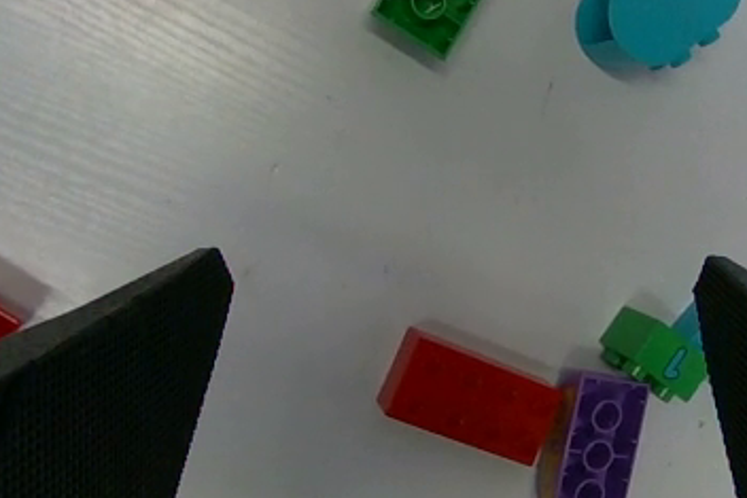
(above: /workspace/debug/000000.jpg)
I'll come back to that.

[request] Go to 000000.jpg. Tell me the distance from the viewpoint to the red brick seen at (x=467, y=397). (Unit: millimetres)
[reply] 310 millimeters
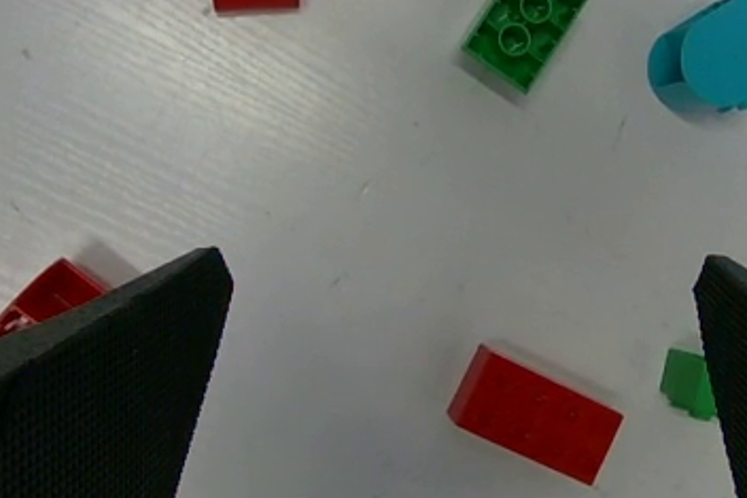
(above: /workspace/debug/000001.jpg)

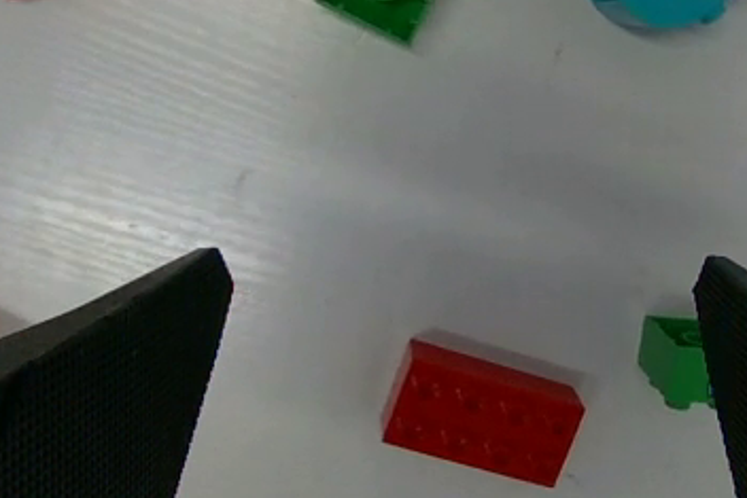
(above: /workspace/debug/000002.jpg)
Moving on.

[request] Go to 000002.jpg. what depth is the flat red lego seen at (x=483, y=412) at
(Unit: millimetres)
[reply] 278 millimeters
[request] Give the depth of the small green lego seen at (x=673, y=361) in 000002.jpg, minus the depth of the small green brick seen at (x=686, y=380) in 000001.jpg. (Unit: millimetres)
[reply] -68 millimeters
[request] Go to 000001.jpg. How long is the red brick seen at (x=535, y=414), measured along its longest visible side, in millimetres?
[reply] 66 millimeters
